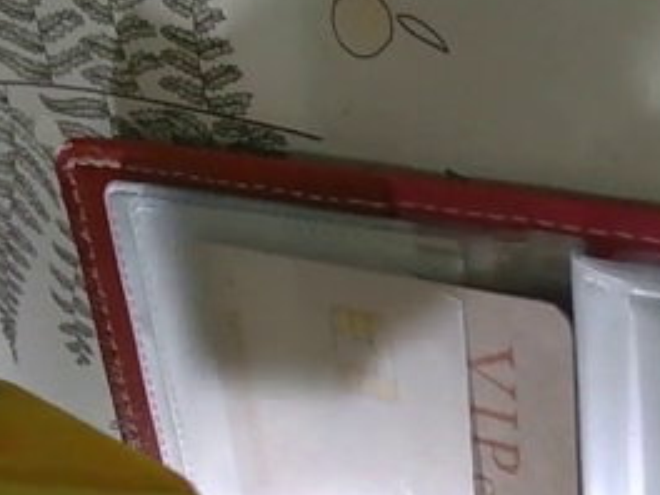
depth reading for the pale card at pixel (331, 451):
5.2 in.
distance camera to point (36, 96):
6.2 in.
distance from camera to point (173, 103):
5.4 in.
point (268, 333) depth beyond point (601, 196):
1.4 in.
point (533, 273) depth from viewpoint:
4.0 in.
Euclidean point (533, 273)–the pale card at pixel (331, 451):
1.7 in.
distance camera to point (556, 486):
4.2 in.
